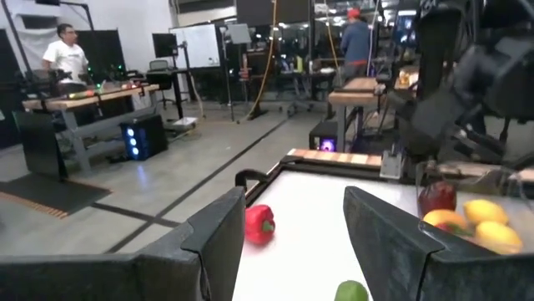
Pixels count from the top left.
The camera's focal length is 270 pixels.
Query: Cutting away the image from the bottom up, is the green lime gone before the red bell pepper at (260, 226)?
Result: Yes
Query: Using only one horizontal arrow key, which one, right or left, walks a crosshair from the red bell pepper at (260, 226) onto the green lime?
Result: Right
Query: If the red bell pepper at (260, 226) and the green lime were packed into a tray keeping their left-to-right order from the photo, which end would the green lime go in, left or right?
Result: Right
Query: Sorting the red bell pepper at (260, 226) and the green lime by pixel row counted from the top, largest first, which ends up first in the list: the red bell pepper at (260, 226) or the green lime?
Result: The green lime
